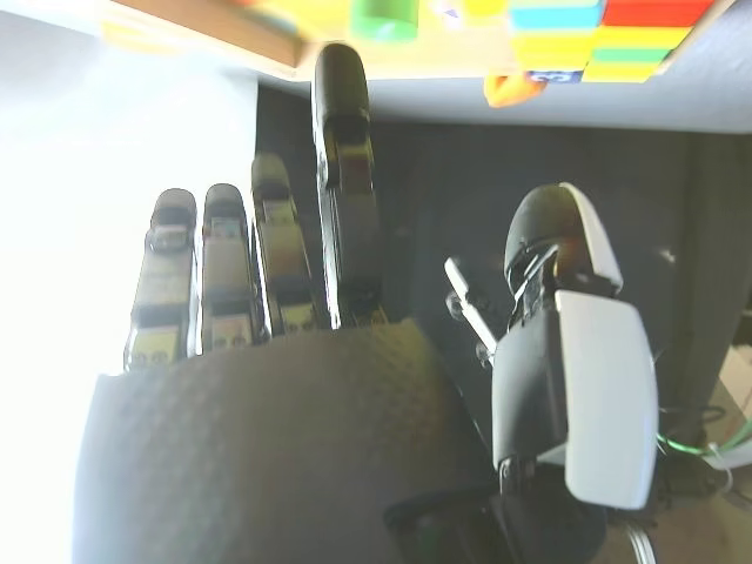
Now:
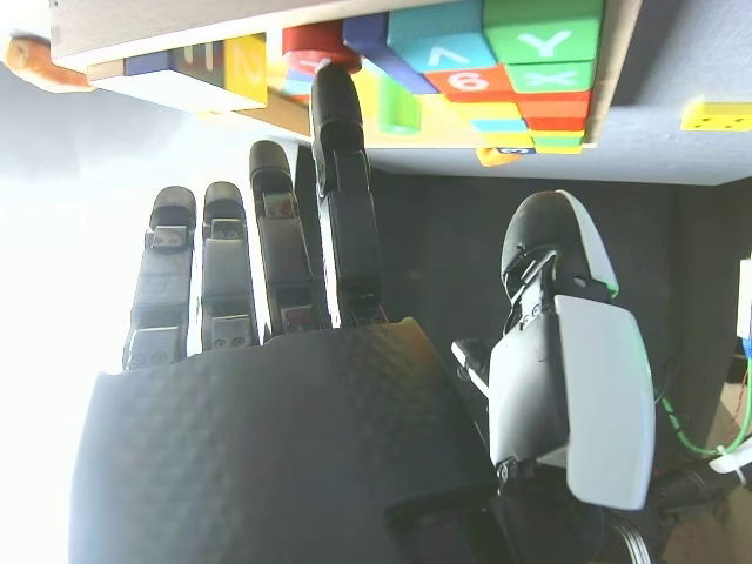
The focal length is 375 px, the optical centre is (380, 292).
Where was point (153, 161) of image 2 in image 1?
[65, 104]
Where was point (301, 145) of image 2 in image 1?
[262, 83]
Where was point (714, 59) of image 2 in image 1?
out of view
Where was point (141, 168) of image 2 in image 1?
[50, 114]
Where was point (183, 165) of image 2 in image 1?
[108, 109]
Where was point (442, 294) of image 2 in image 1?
[433, 257]
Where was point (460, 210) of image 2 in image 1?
[453, 163]
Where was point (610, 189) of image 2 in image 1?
[622, 138]
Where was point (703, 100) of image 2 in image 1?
out of view
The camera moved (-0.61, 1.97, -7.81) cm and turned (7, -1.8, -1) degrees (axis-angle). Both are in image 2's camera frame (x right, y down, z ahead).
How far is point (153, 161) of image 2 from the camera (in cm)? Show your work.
In image 1: (65, 104)
Lens distortion: too large to triangulate
Depth by eye ~ 42.9 cm
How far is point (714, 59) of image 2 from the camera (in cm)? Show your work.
In image 1: out of view, so can't triangulate
Depth by eye ~ 18.2 cm
